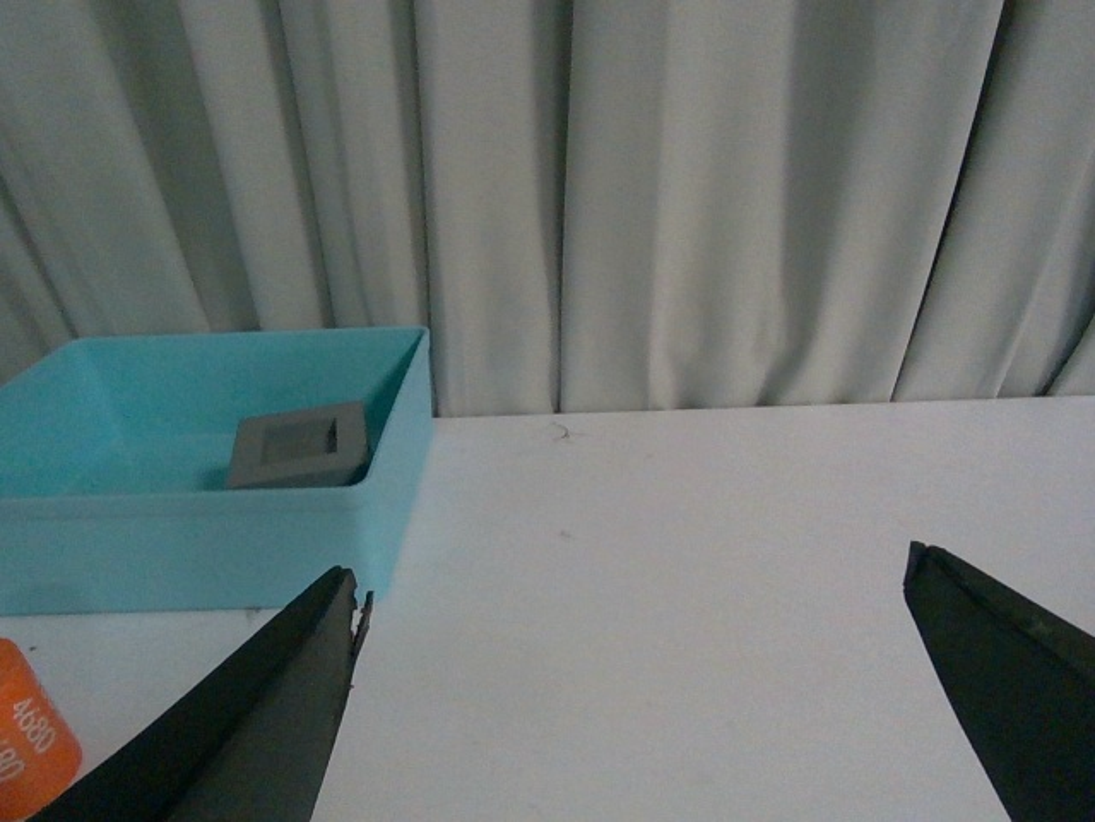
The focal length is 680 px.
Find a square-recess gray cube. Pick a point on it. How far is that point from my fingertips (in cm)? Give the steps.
Where the fingertips would meet: at (601, 572), depth ≈ 10.0 cm
Square-recess gray cube: at (310, 446), depth ≈ 47.9 cm
Ahead = object depth - fingertip depth = 47.9 - 10.0 = 37.9 cm
Right of the fingertips ≈ -17.5 cm
Down from the fingertips ≈ -0.4 cm
Straight-line distance = sqrt(ahead^2 + right^2 + down^2) = sqrt(37.9^2 + (-17.5)^2 + (-0.4)^2) = 41.7 cm
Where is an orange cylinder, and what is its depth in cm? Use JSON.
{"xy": [40, 749], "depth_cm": 32.9}
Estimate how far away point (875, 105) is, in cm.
50.0
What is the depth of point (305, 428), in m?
0.497
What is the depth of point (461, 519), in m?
0.533
